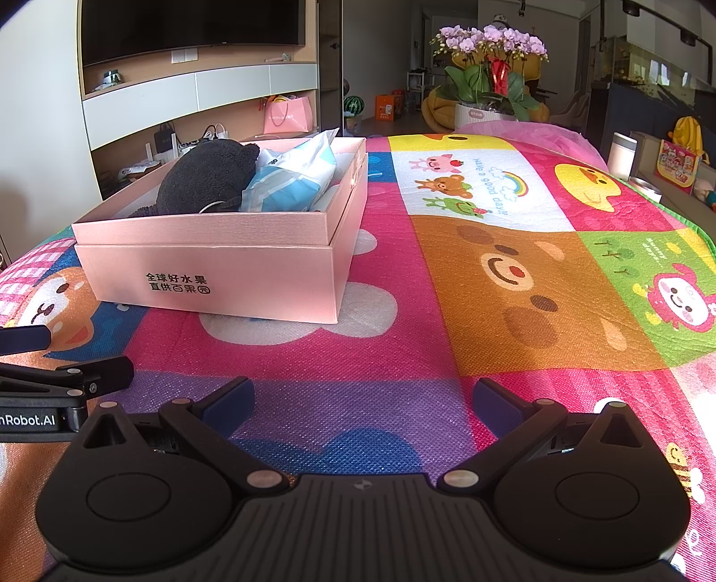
In camera coordinates, the spot at (496, 390) has a depth of 0.108 metres.
From where the picture was taken, the spot at (283, 65) is about 1.556 metres away.
Of the spot at (510, 194) and the spot at (245, 237), the one sitting further away is the spot at (510, 194).
The camera is separated from the spot at (532, 221) by 0.327 metres.
For the spot at (110, 320) versus the spot at (483, 87), the deeper object is the spot at (483, 87).
Measured point to point, the spot at (245, 237) and the spot at (510, 194) are 0.325 metres apart.
The spot at (483, 87) and the spot at (283, 65) are 1.263 metres apart.
